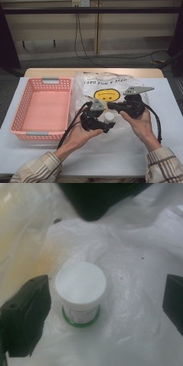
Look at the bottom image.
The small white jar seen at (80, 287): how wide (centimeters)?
3.3 cm.

